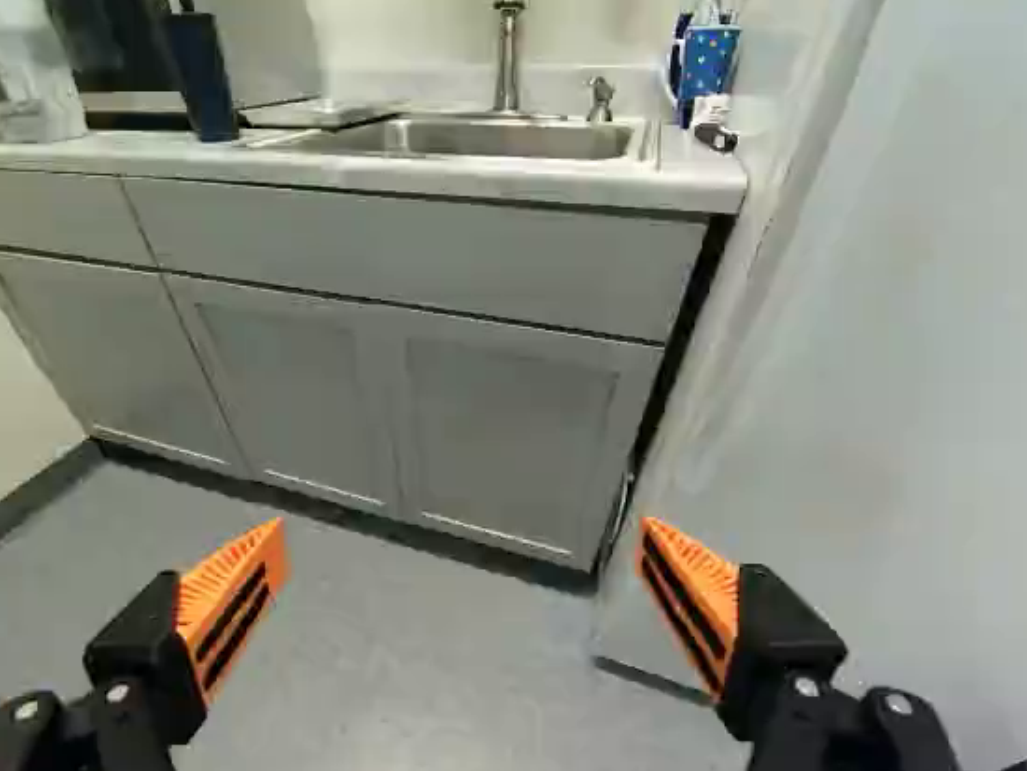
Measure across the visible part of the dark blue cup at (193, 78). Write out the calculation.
Real size ≈ 7.5 cm
Endpoints: (177, 82), (225, 71)
Size in the image = √((225 − 177)² + (82 − 71)²) = 49 px
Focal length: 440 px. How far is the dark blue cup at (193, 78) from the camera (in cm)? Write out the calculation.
Depth = focal length × real size / size in the image = 440 × 7.5 / 49 = 67.3 cm
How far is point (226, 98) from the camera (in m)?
0.714
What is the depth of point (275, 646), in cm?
90.8
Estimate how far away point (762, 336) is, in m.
0.433
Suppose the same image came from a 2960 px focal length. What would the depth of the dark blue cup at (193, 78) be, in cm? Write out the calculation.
Depth = focal length × real size / size in the image = 2960 × 7.5 / 49 = 453.1 cm
